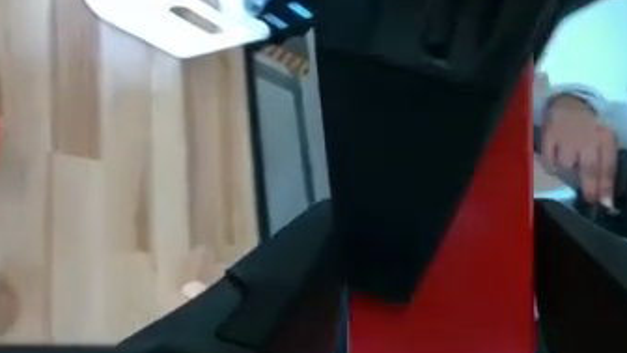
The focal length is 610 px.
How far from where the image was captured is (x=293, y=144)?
2.465 m

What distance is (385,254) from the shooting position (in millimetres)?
94

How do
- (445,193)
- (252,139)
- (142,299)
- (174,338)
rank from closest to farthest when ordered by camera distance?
(174,338), (445,193), (142,299), (252,139)

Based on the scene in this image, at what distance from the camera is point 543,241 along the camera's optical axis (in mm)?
96

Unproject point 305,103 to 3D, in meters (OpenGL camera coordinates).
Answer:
(-0.029, 0.319, -2.647)

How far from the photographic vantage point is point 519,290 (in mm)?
96

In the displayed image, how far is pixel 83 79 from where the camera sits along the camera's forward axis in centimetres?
46.5

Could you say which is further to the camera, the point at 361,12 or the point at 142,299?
the point at 142,299

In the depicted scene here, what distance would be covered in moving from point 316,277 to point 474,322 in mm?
34

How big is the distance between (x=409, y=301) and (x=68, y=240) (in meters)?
0.369

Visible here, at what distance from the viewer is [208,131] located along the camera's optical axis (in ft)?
1.891

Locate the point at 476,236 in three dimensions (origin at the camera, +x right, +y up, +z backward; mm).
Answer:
(27, -10, -97)

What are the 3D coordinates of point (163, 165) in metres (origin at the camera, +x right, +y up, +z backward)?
(-0.121, 0.010, -0.518)

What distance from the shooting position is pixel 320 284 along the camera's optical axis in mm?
84

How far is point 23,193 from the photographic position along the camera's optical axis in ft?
1.329

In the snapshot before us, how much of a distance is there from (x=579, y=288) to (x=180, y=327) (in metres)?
0.054

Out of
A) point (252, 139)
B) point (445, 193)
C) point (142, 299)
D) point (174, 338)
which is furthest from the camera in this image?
point (252, 139)

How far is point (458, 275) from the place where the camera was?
9.9 centimetres

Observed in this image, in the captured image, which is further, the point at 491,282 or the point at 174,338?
the point at 491,282

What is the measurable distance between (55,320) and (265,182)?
27.3 cm

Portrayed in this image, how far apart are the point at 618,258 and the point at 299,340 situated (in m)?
0.044
